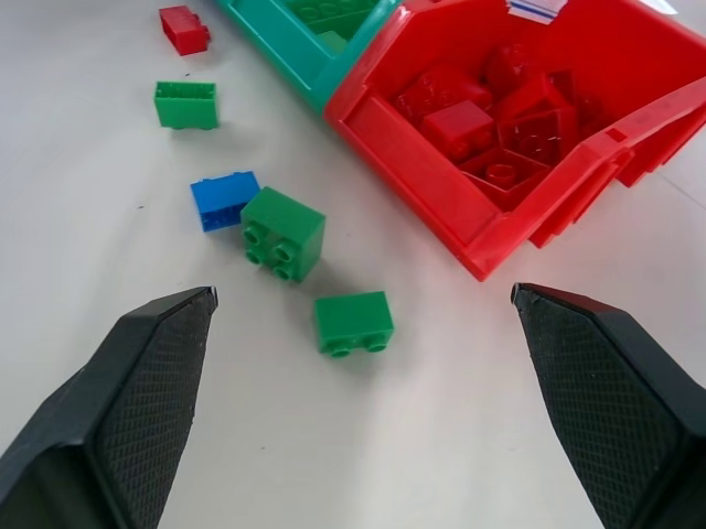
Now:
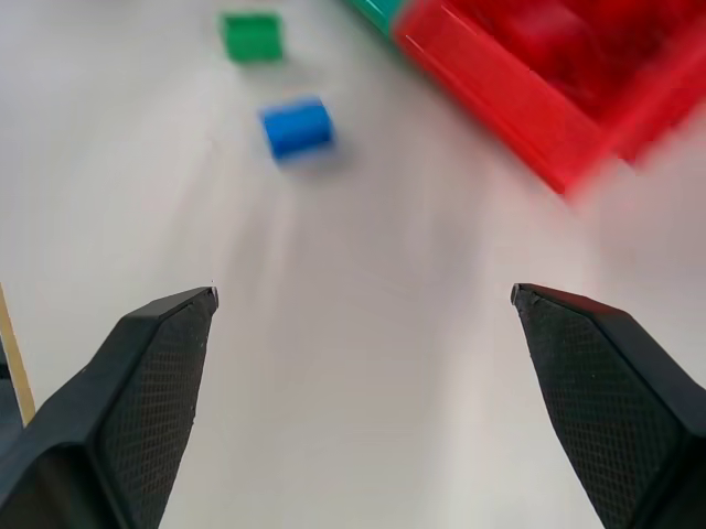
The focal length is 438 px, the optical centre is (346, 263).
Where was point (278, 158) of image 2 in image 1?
[206, 225]
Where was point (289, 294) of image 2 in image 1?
[209, 370]
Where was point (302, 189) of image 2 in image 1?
[230, 258]
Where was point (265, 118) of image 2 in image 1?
[194, 185]
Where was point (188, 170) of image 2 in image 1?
[109, 234]
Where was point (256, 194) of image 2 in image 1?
[181, 262]
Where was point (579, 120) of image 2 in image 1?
[490, 210]
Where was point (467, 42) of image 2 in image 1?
[392, 131]
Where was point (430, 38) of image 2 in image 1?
[359, 124]
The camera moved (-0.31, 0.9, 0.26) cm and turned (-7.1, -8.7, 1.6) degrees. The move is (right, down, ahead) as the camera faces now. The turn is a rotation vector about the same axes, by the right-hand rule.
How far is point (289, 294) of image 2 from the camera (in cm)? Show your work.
Same point in image 1: (209, 370)
Lens distortion: small
With the camera's turn undone = (209, 370) rotated by (7.1, 8.7, -1.6) degrees = (284, 314)
Parallax in y = 314 - 294 = 20 px
Pixels from centre = 314 - 263 = 51 px
Depth = (focal length * move down - pixels from centre * move ahead) / parallax = (438 * 0.9 - 51 * 0.26) / 20 = (394.2 - 13.26) / 20 = 380.94 / 20 = 19.0 cm
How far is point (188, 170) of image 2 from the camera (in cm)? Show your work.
Same point in image 1: (109, 234)
Lens distortion: small
With the camera's turn undone = (109, 234) rotated by (7.1, 8.7, -1.6) degrees = (185, 188)
Parallax in y = 188 - 170 = 18 px
Pixels from centre = 188 - 263 = -75 px
Depth = (focal length * move down - pixels from centre * move ahead) / parallax = (438 * 0.9 - (-75) * 0.26) / 18 = (394.2 - (-19.5)) / 18 = 413.7 / 18 = 23.0 cm
